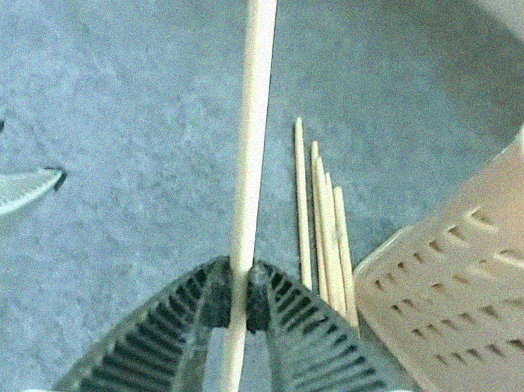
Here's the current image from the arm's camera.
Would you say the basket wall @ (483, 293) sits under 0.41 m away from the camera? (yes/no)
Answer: Yes.
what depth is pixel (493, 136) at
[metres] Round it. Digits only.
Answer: 0.34
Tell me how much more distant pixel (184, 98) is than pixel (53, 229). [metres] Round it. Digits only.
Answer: 0.05
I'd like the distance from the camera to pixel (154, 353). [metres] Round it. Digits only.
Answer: 0.09
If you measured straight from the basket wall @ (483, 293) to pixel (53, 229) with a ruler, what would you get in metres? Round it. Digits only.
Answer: 0.22
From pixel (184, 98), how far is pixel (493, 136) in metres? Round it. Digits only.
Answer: 0.23
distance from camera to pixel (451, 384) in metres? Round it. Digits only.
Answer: 0.23
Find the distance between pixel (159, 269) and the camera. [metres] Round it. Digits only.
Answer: 0.26
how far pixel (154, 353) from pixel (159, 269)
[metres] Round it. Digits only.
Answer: 0.17
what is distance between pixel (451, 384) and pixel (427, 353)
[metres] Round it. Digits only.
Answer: 0.02
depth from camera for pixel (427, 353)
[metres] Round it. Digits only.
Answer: 0.23
